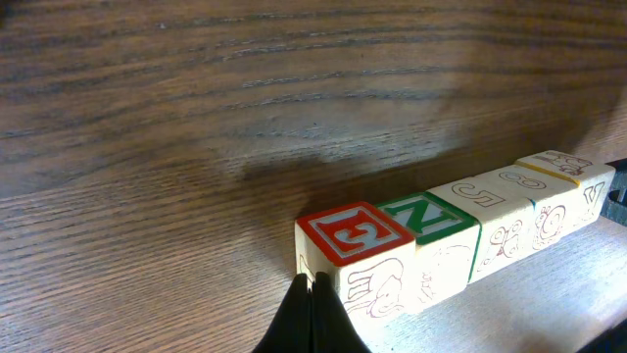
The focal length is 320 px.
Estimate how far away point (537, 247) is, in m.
0.137
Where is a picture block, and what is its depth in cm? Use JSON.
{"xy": [356, 245], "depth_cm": 9.6}
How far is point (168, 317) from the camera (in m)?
0.103
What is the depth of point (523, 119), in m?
0.152
